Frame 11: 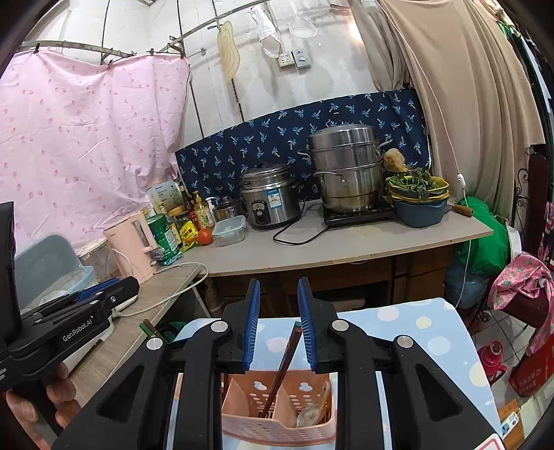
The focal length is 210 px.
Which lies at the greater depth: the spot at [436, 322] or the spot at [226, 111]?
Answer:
the spot at [226, 111]
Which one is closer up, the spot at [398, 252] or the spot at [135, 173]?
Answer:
the spot at [398, 252]
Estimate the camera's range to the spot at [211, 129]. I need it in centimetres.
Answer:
about 116.8 centimetres
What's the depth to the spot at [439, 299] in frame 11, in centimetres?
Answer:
about 36.7 centimetres
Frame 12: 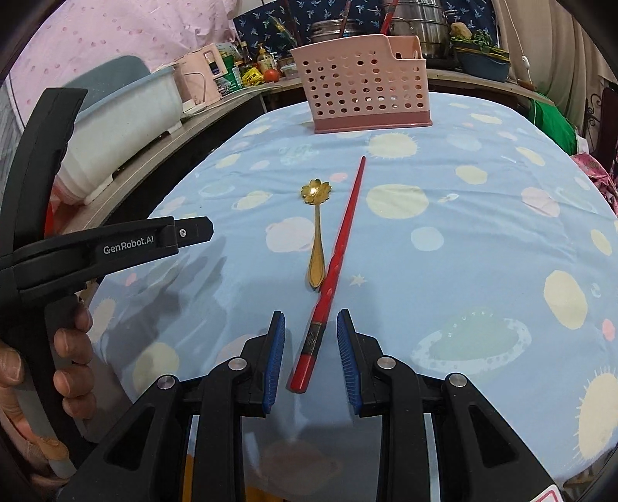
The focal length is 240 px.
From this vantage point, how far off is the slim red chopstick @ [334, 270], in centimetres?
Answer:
about 15.3 centimetres
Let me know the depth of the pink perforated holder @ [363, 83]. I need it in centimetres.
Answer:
about 25.5 centimetres
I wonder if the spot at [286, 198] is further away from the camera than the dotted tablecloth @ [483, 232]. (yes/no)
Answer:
yes
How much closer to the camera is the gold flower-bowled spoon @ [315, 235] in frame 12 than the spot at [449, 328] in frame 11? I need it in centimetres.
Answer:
10.3 centimetres
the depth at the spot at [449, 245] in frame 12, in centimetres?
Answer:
about 14.5 centimetres
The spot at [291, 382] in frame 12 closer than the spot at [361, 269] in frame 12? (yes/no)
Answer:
yes
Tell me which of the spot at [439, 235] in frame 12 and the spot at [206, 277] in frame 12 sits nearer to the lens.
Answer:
the spot at [439, 235] in frame 12
